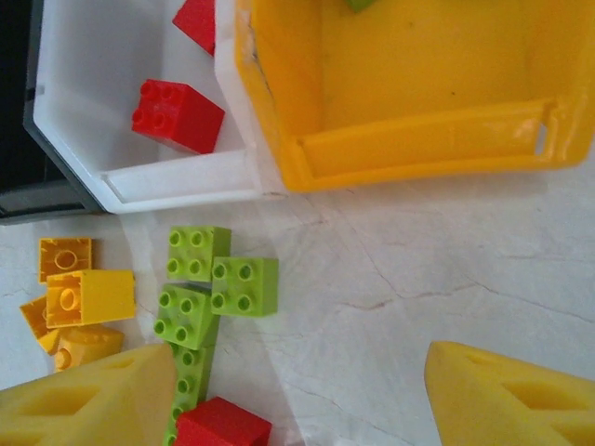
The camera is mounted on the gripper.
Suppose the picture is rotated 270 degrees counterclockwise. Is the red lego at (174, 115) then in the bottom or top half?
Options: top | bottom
top

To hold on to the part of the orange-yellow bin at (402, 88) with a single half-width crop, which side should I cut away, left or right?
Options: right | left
left

